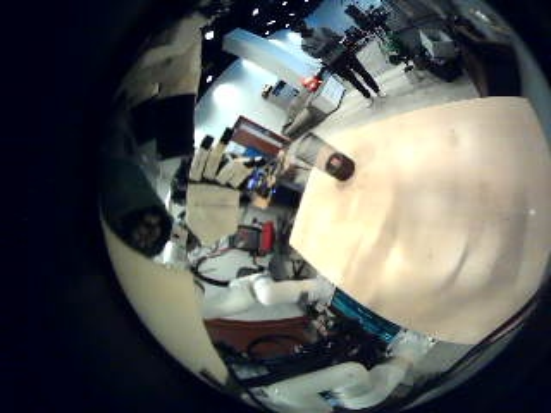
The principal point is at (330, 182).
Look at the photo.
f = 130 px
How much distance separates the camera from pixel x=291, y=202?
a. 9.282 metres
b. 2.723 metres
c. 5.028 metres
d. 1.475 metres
b
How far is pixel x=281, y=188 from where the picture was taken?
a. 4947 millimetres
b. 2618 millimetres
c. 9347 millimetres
b
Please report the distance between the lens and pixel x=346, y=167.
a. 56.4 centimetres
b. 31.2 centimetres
a
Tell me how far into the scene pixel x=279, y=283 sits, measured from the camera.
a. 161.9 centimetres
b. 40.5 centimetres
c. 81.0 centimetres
b
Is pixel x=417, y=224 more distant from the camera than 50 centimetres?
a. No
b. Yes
a
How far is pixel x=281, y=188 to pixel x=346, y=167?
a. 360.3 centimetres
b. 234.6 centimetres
b
